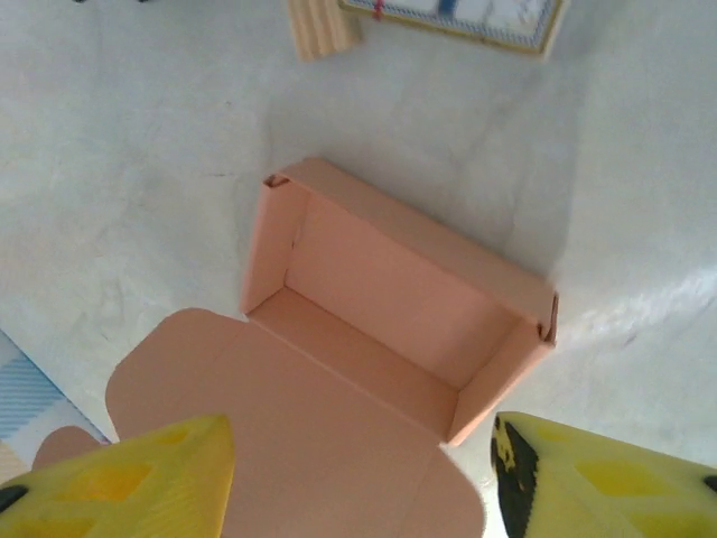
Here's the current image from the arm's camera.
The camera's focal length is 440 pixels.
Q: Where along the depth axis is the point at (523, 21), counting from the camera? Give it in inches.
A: Approx. 6.3 in.
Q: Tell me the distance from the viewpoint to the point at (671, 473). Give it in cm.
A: Approx. 6.5 cm.
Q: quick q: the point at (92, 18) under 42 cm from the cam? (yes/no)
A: Yes.
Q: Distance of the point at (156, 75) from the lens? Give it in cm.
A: Approx. 27.0 cm.
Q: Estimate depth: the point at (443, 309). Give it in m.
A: Approx. 0.258 m.
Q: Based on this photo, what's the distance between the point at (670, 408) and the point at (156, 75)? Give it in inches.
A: Approx. 13.7 in.
